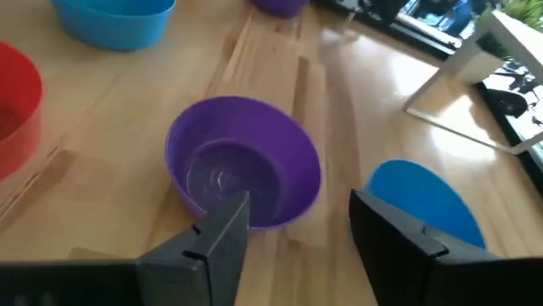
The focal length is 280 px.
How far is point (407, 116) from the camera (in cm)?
41.1
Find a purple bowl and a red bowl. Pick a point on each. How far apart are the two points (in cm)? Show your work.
Purple bowl: at (240, 149), depth: about 25.8 cm
Red bowl: at (19, 76), depth: about 19.2 cm
Difference across the image: about 15.5 cm
Depth difference = 25.8 - 19.2 = 6.6 cm
Straight-line distance = sqrt(difference across the image^2 + depth difference^2) = sqrt(15.5^2 + 6.6^2) = 16.8 cm
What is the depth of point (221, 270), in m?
0.069
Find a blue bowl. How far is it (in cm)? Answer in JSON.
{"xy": [120, 25], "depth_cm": 25.5}
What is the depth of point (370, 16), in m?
0.565
